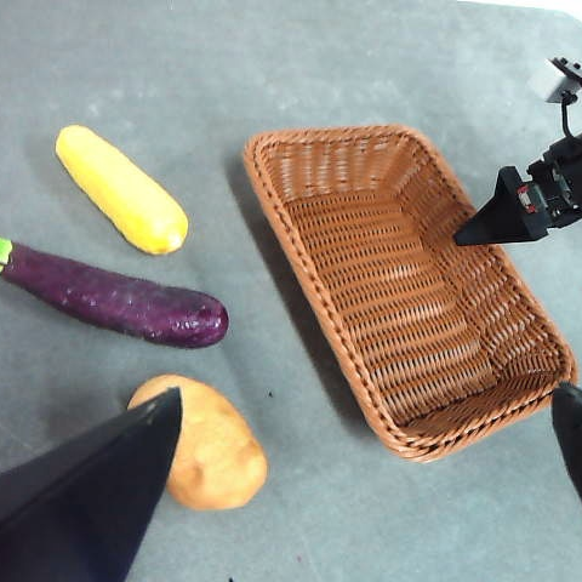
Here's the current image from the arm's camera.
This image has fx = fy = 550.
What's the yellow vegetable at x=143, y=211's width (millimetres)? 41 mm.
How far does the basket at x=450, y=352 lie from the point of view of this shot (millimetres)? 481 mm.
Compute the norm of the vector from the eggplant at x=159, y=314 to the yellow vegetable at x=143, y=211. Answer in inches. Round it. 3 in.
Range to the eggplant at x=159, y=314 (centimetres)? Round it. 37 cm.
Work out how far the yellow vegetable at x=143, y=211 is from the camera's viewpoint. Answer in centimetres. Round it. 41 cm.
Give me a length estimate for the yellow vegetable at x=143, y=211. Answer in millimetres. 133 mm.
